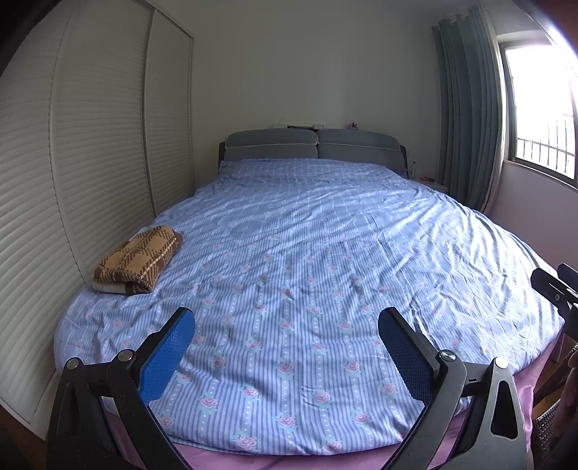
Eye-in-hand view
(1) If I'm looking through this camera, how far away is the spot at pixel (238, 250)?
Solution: 22.9 inches
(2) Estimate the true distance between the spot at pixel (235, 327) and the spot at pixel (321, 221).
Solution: 18.3 inches
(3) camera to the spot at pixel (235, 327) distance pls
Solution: 14.3 inches
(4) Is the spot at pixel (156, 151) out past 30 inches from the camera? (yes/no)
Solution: yes
